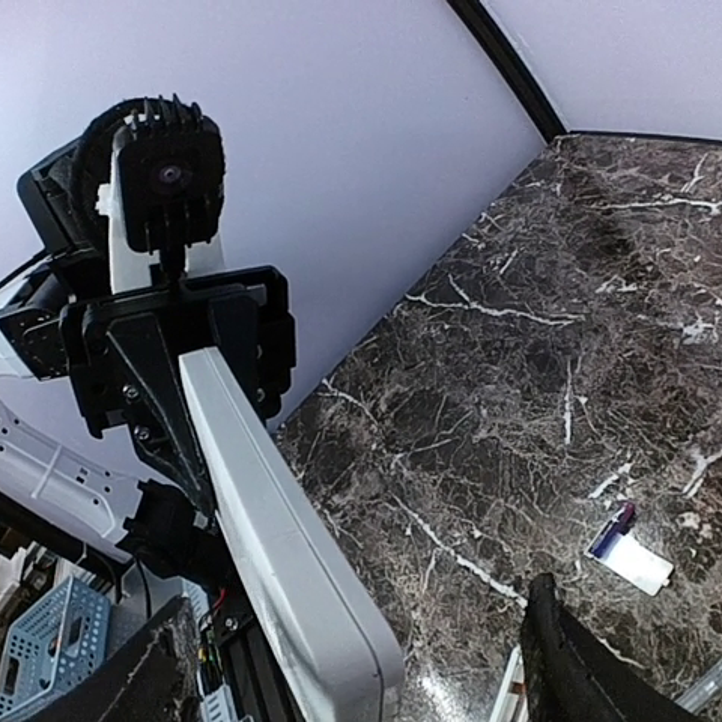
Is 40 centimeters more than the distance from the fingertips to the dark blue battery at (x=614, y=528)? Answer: Yes.
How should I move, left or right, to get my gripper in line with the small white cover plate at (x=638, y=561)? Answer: right
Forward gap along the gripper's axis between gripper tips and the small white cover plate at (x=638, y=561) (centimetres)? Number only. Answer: 13.8
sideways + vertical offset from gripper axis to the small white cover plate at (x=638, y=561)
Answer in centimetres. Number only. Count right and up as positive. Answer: [18.1, -15.1]
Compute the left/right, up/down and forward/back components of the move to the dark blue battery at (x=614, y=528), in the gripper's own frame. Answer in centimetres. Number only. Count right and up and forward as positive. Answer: [17.0, -14.3, 16.4]
